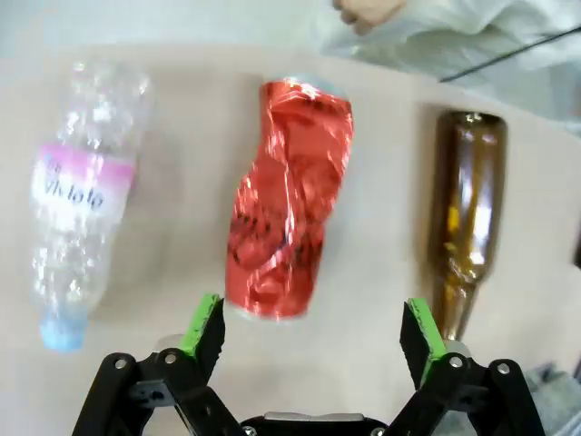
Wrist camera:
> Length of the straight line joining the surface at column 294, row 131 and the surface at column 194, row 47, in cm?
9.4 cm
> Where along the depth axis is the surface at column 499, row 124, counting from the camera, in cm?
18.6 cm
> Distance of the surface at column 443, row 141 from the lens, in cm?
22.0 cm
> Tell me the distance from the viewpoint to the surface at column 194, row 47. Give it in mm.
181 mm
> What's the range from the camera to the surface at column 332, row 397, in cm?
25.8 cm
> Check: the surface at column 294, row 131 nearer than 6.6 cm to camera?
No
